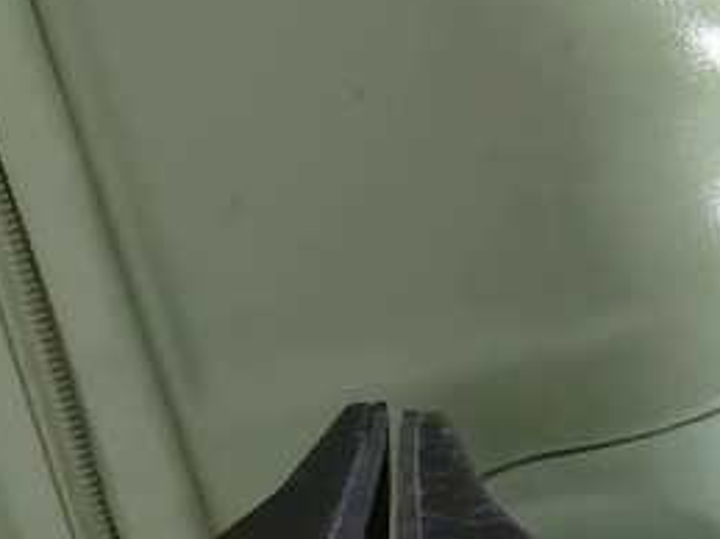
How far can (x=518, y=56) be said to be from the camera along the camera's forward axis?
143 millimetres

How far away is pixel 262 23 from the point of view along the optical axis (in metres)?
0.16

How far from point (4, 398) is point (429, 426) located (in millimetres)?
101

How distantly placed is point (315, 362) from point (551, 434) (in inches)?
1.57

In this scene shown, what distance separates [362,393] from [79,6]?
7.6cm

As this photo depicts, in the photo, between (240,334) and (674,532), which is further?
(240,334)

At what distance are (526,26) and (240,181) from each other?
0.05 metres

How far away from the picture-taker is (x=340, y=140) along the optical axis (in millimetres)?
158

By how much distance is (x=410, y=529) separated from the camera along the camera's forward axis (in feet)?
0.32

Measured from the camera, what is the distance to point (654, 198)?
5.63 inches

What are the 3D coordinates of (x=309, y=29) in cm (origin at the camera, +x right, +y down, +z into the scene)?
(-0.7, -3.4, 15.7)

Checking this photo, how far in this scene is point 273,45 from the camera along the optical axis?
0.16 meters

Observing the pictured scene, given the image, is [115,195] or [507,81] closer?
[507,81]

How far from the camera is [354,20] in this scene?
15.3 cm

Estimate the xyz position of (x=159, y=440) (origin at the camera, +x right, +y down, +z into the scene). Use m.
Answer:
(-0.034, 0.029, 0.188)

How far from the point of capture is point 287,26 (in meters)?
0.16

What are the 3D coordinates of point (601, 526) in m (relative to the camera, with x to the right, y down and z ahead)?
(0.033, 0.035, 0.146)

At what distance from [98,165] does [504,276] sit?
2.87 inches

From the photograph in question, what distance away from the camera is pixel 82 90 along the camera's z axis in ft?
0.59

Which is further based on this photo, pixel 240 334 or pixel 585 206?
pixel 240 334

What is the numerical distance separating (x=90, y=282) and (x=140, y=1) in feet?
0.16
